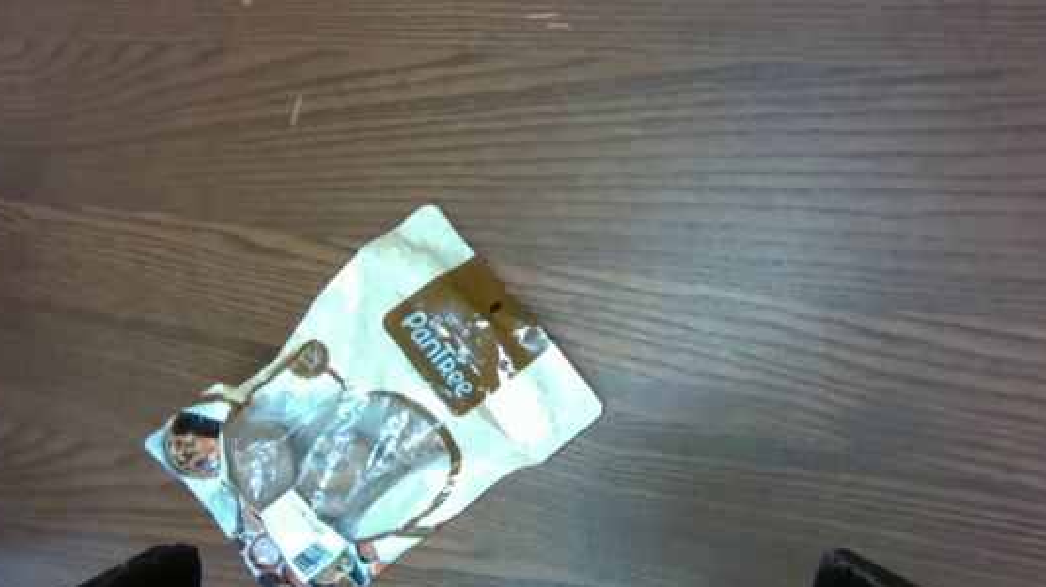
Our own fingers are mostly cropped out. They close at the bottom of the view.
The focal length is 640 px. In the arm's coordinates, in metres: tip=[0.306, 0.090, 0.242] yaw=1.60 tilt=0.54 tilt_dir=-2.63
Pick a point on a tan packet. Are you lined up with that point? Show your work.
Tan packet: pixel (420, 394)
Where the gripper would land: (628, 435)
Offset right in the image ≈ -0.109 m
Offset up in the image ≈ 0.021 m
Image right, in the arm's axes = (cos(yaw), sin(yaw)) = (cos(1.60), sin(1.60)) = (-0.029, 1.000)
Image up, in the arm's axes = (-sin(yaw), cos(yaw)) = (-1.000, -0.029)
Move = offset right * image right + offset up * image up = -0.109 * (-0.029, 1.000) + 0.021 * (-1.000, -0.029) = (-0.018, -0.110) m
Goal = tip + move = (0.306, 0.090) + (-0.018, -0.110) = (0.288, -0.020) m
Length of the move = sqrt((-0.018)^2 + (-0.110)^2) = 0.111 m
Lined up (within 0.02 m)? 0.111 >= 0.02, so no
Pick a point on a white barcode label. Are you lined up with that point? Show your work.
White barcode label: pixel (312, 544)
Where the gripper would land: (628, 435)
Offset right in the image ≈ -0.179 m
Offset up in the image ≈ -0.067 m
Image right, in the arm's axes = (cos(yaw), sin(yaw)) = (cos(1.60), sin(1.60)) = (-0.029, 1.000)
Image up, in the arm's axes = (-sin(yaw), cos(yaw)) = (-1.000, -0.029)
Move = offset right * image right + offset up * image up = -0.179 * (-0.029, 1.000) + (-0.067) * (-1.000, -0.029) = (0.072, -0.177) m
Goal = tip + move = (0.306, 0.090) + (0.072, -0.177) = (0.378, -0.087) m
Length of the move = sqrt(0.072^2 + (-0.177)^2) = 0.191 m
Lined up (within 0.02 m)? 0.191 >= 0.02, so no
